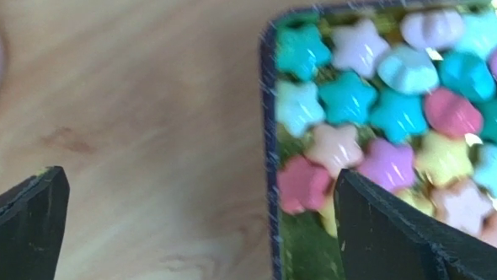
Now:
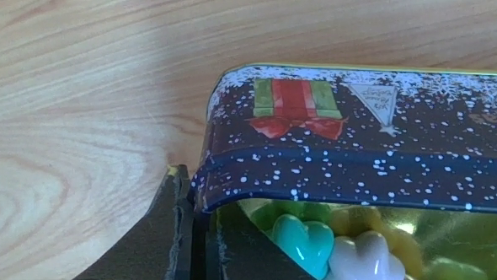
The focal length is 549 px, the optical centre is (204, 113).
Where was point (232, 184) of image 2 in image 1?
moved
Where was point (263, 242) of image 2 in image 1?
on the gripper
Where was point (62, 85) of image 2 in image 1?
[66, 268]
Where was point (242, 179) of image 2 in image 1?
moved
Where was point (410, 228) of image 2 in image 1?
out of view
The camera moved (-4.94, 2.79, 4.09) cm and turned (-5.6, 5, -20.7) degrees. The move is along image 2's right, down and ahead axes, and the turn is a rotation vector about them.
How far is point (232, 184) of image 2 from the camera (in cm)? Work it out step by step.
Same point in image 1: it moved, so can't triangulate
Depth by eye ≈ 9.9 cm
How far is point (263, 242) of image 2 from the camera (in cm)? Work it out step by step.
Same point in image 1: it moves with the camera, so can't triangulate
Depth by eye ≈ 9.3 cm
